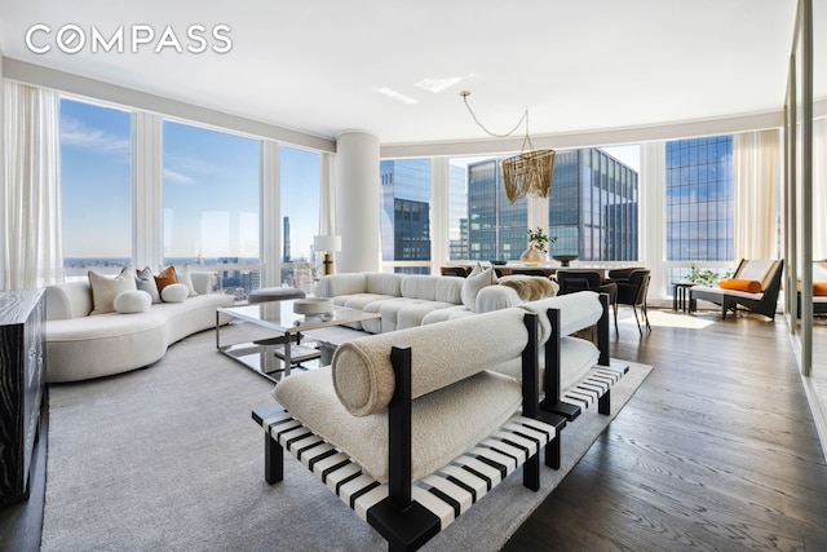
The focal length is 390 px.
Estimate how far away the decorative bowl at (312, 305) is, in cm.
336.8
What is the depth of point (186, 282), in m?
4.707
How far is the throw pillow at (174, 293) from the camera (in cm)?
419.5
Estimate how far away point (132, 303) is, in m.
3.396
